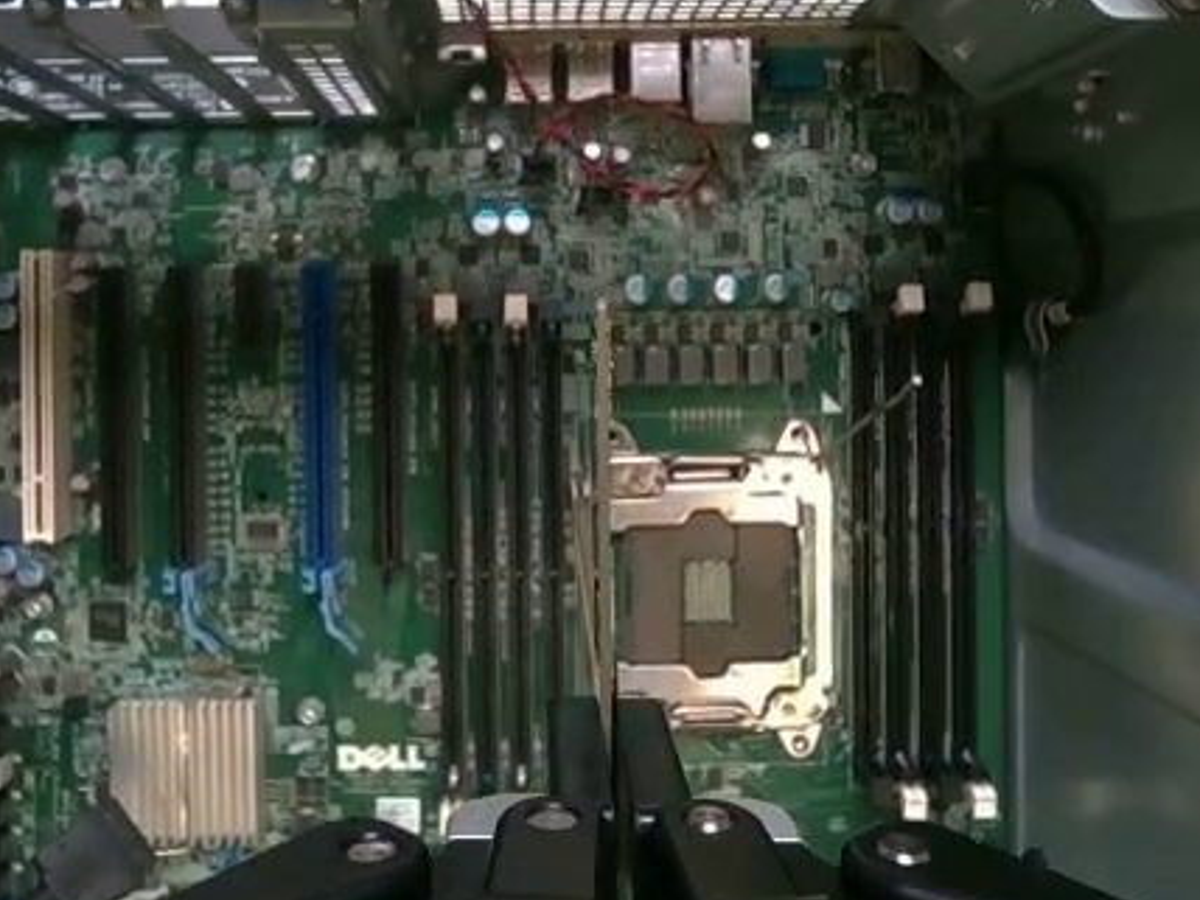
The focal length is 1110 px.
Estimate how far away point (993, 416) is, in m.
0.338
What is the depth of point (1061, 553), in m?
0.311
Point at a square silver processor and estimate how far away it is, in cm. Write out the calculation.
Pixel: (724, 536)
Edge pixels: (721, 457), (727, 729)
Apparent size = √((727 - 721)² + (729 - 457)²) = 272 px
Real size ≈ 8.2 cm
Distance from the camera = focal length × real size / apparent size = 1110 × 8.2 / 272 = 33.5 cm
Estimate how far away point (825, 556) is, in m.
0.337
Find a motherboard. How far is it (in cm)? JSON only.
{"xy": [363, 444], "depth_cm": 33.8}
